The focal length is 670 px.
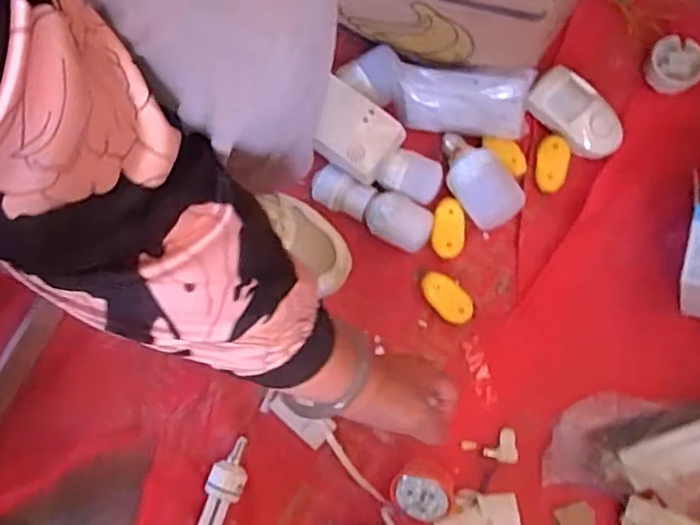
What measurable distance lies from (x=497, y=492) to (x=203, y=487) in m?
0.281

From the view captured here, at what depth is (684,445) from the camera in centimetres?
63.0

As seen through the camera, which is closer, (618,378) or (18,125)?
(18,125)

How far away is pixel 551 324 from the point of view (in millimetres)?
685

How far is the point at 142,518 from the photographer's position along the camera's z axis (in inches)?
24.23

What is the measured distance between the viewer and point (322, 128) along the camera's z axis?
2.100 feet

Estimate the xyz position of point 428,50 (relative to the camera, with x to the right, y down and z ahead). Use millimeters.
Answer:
(78, -212, 661)

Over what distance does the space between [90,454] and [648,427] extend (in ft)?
1.791

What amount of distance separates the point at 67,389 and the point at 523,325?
1.536 ft

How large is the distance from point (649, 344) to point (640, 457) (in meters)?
0.116

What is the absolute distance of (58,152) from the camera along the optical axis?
0.221 m

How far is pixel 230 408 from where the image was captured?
65.9cm

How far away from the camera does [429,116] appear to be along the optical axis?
0.685m

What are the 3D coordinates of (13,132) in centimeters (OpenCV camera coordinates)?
(-10.2, -4.0, 20.3)

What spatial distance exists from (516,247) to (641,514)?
0.282 meters

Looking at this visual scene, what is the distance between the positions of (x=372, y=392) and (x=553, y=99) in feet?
1.322

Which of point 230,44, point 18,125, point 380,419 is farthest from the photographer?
point 380,419

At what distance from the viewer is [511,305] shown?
69.0 centimetres

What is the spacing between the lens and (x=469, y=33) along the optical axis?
60.4cm

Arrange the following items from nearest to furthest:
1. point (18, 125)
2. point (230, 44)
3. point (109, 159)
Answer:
1. point (18, 125)
2. point (109, 159)
3. point (230, 44)

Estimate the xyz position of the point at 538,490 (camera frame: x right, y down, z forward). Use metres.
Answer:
(0.184, 0.222, 0.650)

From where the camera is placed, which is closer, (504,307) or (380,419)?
(380,419)
